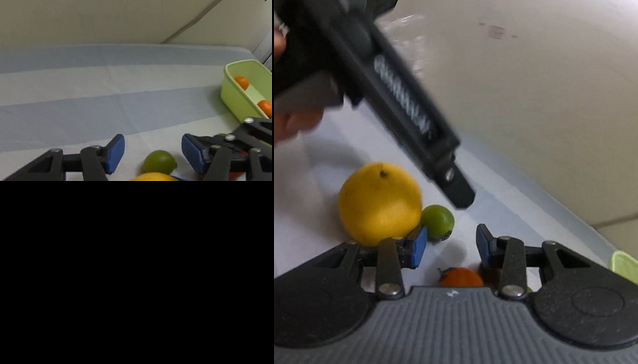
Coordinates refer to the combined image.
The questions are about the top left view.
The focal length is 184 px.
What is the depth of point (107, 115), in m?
0.211
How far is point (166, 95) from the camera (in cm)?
27.0
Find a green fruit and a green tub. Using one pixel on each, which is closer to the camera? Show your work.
Green fruit: pixel (159, 161), depth ≈ 15.2 cm
Green tub: pixel (239, 98), depth ≈ 26.2 cm
Compare the depths: 15.2 < 26.2
Closer: green fruit
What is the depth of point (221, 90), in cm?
30.1
